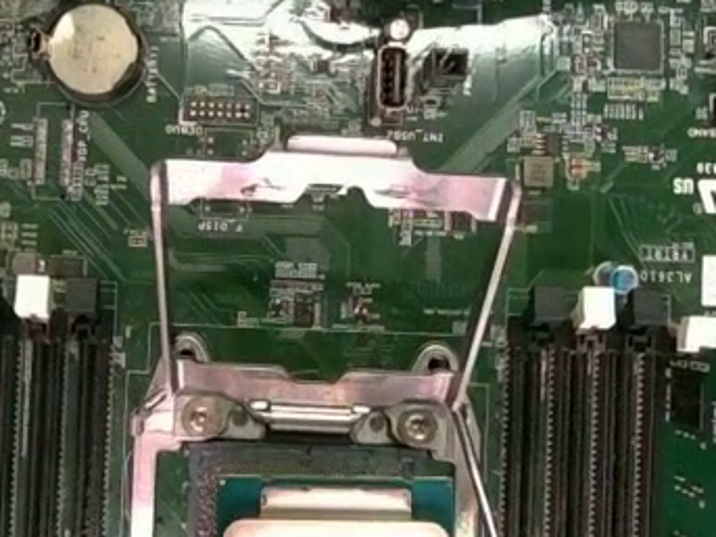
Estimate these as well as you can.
The z-distance from the camera to the spot at (533, 76) is 19.1 centimeters.
From the lens, the spot at (17, 105) is about 17.8 centimeters away.
The spot at (662, 306) sits 17.5 centimeters from the camera.
